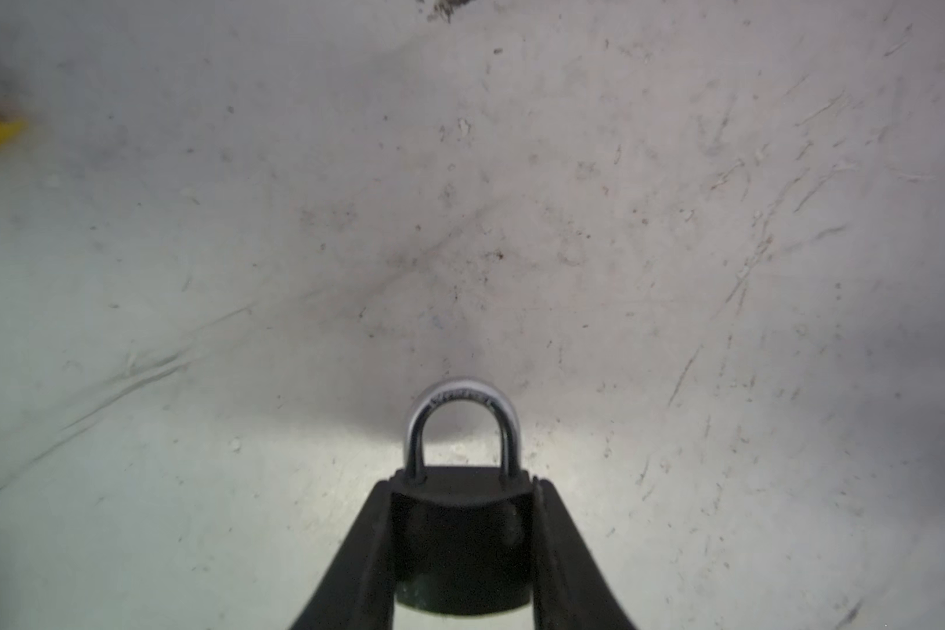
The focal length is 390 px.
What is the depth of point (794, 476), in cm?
14.0
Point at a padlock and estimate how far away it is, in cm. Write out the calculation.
Location: (461, 509)
Edges: (392, 499), (532, 494)
Apparent size = sqrt((532 - 392)^2 + (499 - 494)^2) = 140 px
Physical size ≈ 3.1 cm
Depth = focal length * physical size / apparent size = 390 * 3.1 / 140 = 8.6 cm
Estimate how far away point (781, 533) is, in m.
0.142
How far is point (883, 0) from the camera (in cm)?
12.4
